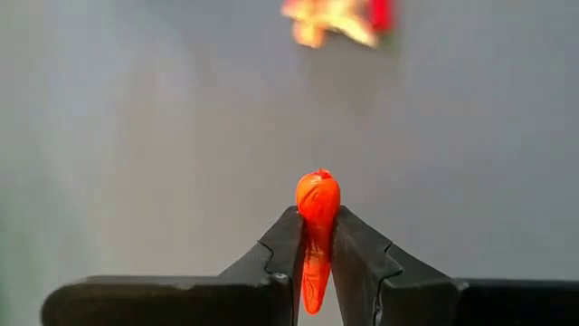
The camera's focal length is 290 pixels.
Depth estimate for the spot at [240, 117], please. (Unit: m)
0.200 m
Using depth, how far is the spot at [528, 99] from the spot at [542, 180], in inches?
1.8 in
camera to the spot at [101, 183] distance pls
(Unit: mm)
224 mm
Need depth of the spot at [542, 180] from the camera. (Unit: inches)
6.2 in
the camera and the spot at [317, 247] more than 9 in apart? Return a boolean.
false
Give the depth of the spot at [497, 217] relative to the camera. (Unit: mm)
163 mm
